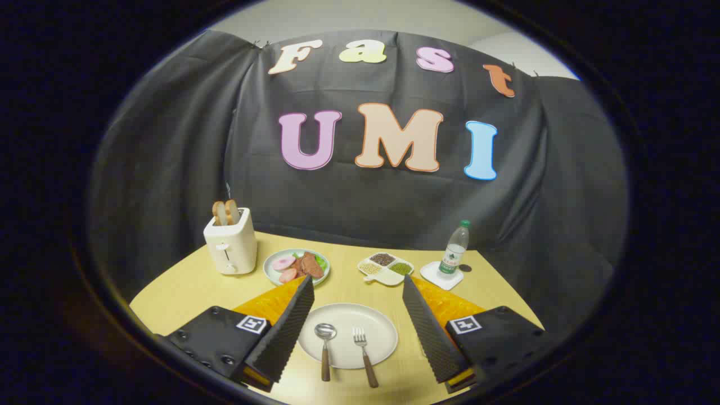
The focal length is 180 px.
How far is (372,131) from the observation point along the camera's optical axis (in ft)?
2.205

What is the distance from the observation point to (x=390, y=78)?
58.5cm

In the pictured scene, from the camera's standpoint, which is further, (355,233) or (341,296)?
(355,233)

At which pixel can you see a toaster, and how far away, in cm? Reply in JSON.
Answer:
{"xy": [230, 242], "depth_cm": 40.0}

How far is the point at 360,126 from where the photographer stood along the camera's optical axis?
0.670m

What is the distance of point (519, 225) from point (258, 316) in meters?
1.064

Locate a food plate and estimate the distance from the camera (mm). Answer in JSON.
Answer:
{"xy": [296, 266], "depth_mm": 503}

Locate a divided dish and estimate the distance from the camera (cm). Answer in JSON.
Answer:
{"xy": [386, 266], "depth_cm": 56.9}

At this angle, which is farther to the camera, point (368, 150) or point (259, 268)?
point (368, 150)

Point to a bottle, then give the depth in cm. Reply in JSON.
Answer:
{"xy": [454, 249], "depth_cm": 50.2}

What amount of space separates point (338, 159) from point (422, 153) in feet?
1.112

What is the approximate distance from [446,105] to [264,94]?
2.789ft

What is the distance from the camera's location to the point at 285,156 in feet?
2.374

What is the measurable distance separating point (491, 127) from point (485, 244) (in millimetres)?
666

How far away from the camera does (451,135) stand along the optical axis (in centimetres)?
65.3

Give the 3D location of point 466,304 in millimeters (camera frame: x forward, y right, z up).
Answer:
(87, 63, -67)

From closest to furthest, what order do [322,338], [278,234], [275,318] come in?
[275,318], [322,338], [278,234]

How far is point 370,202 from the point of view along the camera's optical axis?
0.768 metres

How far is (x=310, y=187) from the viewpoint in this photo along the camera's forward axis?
0.763m

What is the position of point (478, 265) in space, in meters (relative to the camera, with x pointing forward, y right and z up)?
(0.597, 0.455, -0.251)

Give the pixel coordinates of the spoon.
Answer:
[325,350]

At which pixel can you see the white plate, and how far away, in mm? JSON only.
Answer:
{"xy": [382, 332], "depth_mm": 307}

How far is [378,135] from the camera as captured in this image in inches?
26.60
